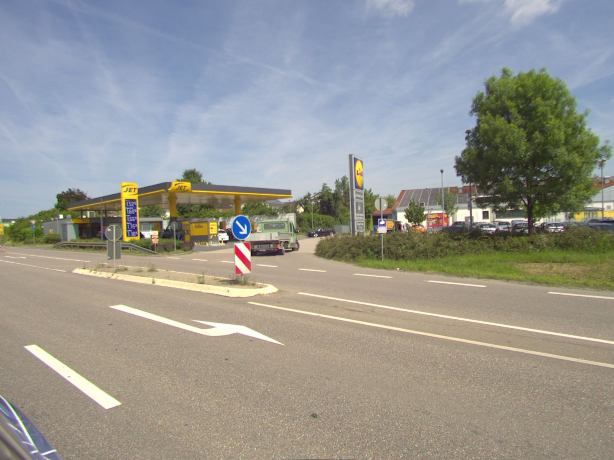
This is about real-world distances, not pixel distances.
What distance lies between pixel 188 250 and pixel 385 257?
16321mm

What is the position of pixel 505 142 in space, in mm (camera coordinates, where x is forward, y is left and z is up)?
(15315, -8098, 3495)

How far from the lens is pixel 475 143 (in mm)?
19113

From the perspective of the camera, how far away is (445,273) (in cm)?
1308

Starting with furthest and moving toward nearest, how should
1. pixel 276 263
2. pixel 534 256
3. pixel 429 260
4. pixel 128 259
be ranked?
pixel 128 259, pixel 276 263, pixel 429 260, pixel 534 256

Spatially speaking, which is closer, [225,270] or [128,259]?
[225,270]

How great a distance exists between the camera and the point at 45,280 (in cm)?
1378

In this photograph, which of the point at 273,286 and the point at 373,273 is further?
the point at 373,273

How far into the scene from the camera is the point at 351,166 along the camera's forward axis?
23.6 meters

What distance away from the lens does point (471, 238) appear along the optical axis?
1668 centimetres

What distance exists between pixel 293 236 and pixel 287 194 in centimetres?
2116

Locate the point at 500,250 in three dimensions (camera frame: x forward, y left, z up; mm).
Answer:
(15609, -8031, -823)

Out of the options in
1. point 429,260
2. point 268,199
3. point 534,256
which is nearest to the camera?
point 534,256

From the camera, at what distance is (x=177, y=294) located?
31.0 ft

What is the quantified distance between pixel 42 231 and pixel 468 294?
229ft

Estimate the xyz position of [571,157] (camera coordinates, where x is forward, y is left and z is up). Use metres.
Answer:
(14.21, -10.08, 2.70)

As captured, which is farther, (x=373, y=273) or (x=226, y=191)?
(x=226, y=191)

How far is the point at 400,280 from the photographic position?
11.7 m

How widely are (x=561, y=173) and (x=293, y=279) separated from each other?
11.0 m

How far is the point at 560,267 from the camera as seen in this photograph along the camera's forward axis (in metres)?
12.8

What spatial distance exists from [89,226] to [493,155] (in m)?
62.2

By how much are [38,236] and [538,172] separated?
68813mm

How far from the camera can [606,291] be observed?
8622 mm
